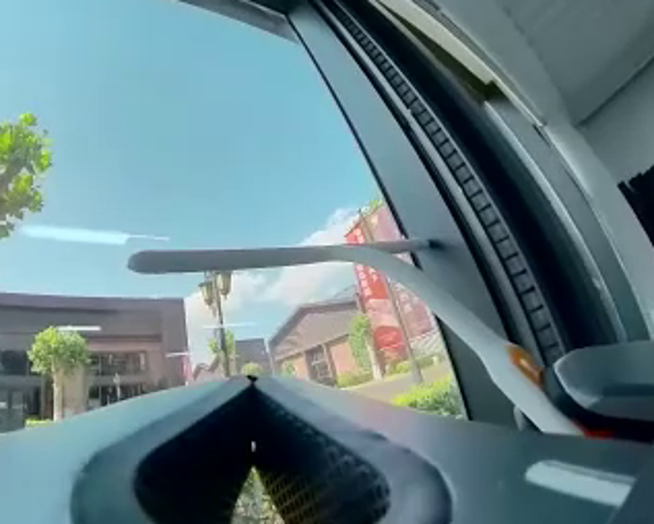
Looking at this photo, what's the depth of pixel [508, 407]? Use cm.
21.9 centimetres.
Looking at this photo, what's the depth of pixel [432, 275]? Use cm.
27.1 centimetres.
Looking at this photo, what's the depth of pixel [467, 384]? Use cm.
24.6 centimetres.
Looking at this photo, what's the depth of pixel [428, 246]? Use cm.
27.3 centimetres.
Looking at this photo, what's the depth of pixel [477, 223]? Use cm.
24.5 centimetres.
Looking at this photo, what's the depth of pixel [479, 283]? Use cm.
24.1 centimetres.
